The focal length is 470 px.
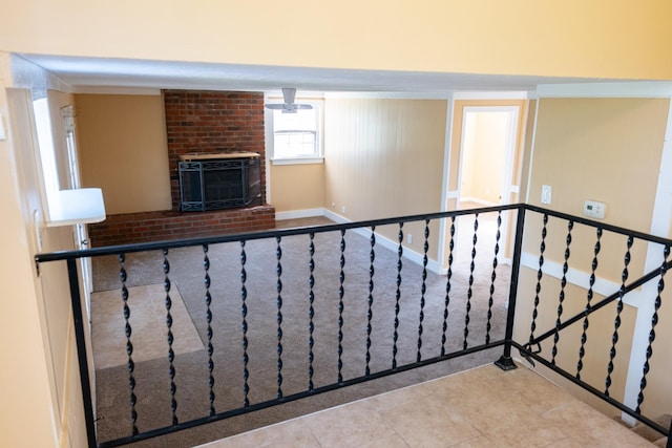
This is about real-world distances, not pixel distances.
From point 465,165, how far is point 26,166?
31.5ft

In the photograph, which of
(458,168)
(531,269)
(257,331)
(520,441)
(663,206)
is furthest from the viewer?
(458,168)

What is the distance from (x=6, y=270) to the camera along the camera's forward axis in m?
1.24

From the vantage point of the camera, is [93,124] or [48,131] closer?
[48,131]

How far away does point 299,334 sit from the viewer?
4.61 metres

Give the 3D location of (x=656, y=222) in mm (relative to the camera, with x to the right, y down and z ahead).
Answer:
(1932, -6, 2838)

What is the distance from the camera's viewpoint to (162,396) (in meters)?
3.62

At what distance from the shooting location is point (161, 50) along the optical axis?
4.41ft

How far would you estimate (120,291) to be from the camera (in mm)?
5633

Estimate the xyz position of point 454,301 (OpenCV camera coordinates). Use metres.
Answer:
(1.36, 0.89, 5.41)

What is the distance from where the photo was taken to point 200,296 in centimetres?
548

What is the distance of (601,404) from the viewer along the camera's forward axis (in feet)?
10.7

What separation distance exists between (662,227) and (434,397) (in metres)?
1.73

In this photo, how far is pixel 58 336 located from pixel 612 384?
330 centimetres

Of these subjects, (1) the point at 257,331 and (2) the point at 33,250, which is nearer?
(2) the point at 33,250

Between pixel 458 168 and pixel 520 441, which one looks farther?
pixel 458 168

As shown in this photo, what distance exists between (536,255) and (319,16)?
9.15 ft

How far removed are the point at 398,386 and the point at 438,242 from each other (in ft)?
9.21

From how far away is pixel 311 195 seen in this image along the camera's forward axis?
920 cm

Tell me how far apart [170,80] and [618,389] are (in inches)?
138

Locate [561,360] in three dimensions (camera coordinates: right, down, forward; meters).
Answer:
(1.69, 1.02, 3.53)

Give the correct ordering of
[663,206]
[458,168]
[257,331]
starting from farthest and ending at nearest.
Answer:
[458,168] > [257,331] > [663,206]

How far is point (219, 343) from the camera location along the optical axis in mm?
4402
